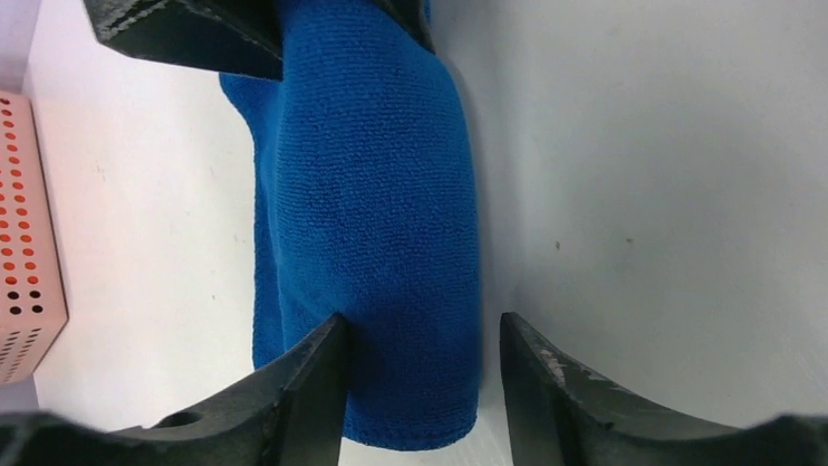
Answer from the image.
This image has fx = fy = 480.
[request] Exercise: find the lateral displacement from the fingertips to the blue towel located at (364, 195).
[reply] 1.7 cm to the left
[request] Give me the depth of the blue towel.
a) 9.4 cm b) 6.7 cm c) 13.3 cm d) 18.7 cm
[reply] c
